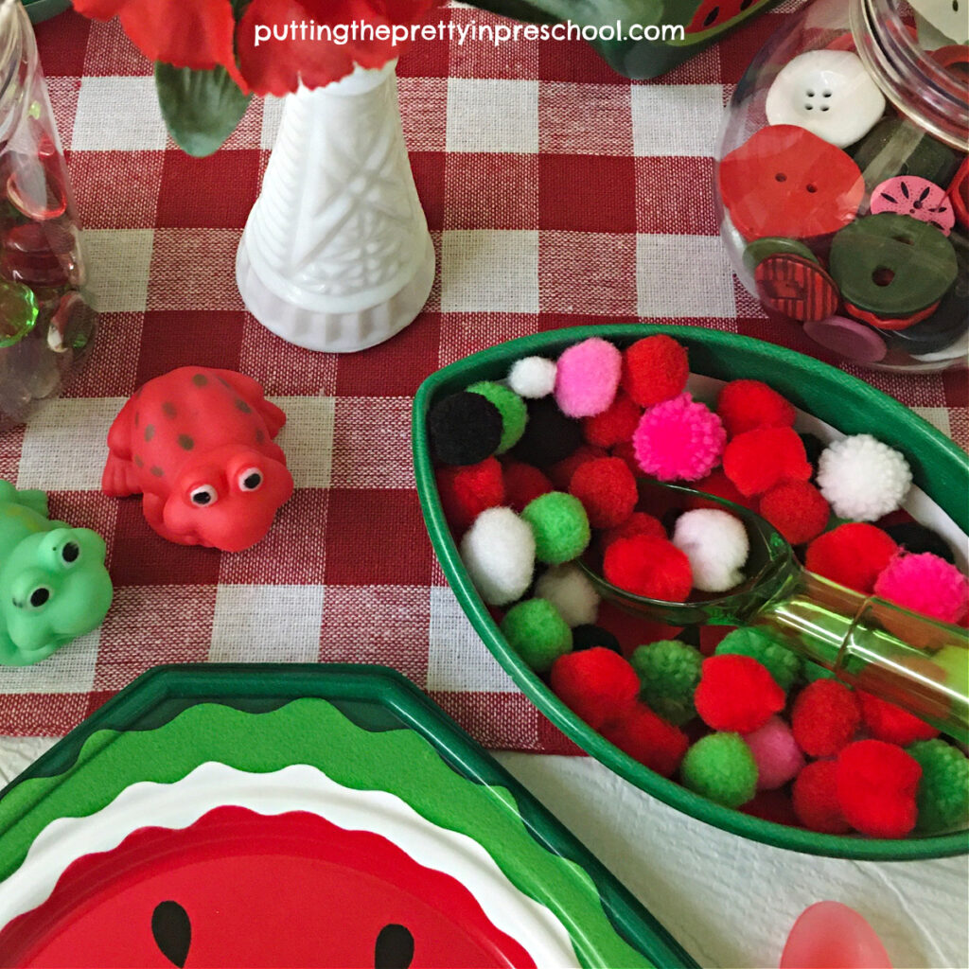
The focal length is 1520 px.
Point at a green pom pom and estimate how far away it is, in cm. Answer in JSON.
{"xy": [763, 653], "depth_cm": 45.2}
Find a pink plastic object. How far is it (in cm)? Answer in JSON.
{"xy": [915, 201], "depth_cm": 46.8}
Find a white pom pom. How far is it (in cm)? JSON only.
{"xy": [499, 555], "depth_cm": 44.1}
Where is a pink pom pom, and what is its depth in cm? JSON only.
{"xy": [679, 440], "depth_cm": 46.3}
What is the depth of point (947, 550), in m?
0.458
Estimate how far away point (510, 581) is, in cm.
44.4
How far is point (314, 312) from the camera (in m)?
0.494
